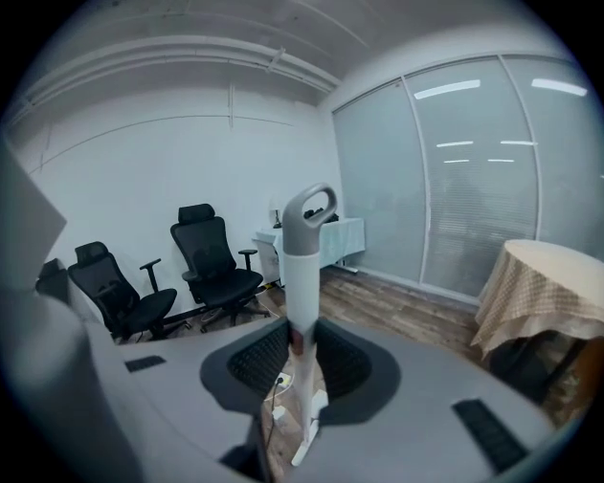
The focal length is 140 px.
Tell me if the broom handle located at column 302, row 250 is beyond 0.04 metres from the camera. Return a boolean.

true

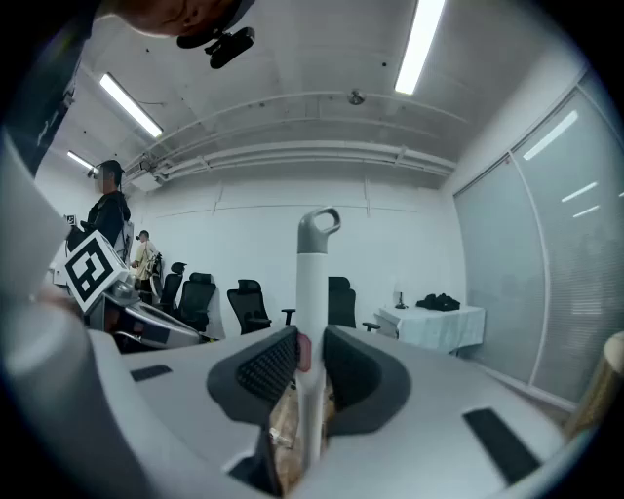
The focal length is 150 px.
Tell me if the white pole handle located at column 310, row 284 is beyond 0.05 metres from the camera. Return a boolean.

true

